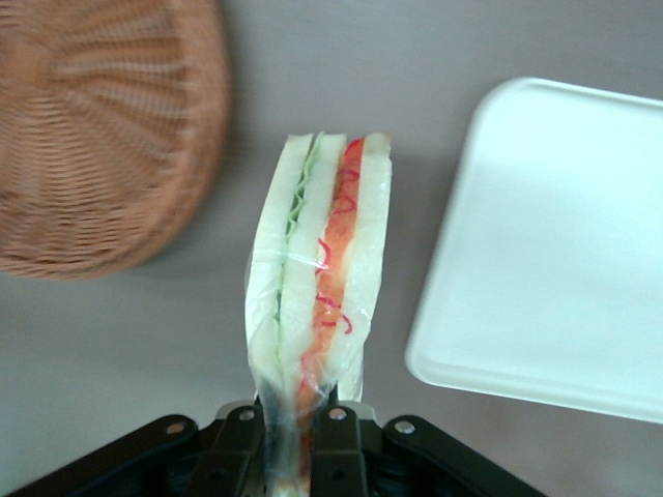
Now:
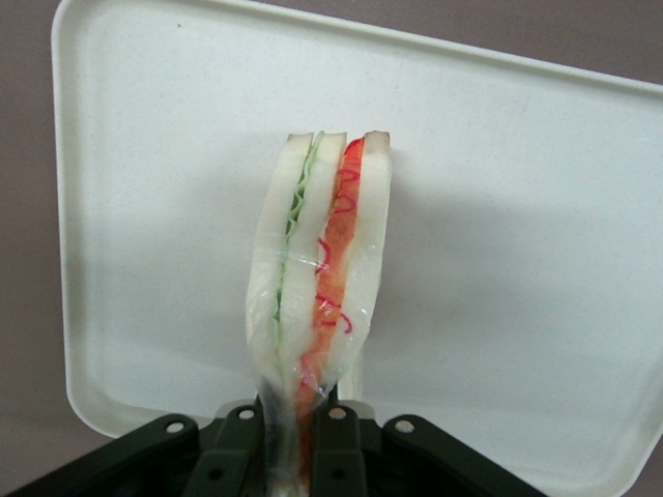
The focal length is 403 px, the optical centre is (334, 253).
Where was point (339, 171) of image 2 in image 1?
moved
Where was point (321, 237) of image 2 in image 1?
moved
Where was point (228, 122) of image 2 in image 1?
[568, 168]
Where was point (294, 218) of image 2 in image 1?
moved
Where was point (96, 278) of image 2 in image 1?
[439, 273]
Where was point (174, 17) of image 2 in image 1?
[550, 98]
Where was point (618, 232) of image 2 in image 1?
out of view
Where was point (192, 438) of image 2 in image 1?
on the gripper
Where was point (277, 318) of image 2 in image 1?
moved
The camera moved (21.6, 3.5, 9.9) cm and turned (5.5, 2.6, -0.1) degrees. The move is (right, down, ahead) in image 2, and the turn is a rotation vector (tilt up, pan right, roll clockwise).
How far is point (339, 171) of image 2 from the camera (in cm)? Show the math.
Same point in image 1: it moved, so can't triangulate
Depth: about 17.3 cm
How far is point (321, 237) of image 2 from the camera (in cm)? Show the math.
Same point in image 1: it moved, so can't triangulate
Depth: about 15.1 cm
